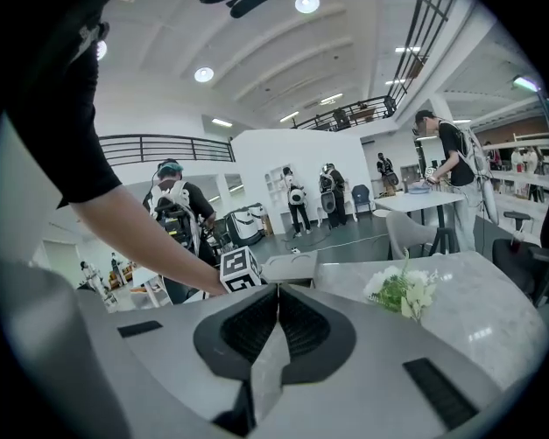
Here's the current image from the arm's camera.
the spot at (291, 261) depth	0.6 m
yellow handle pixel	not in the image
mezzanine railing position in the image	(163, 147)
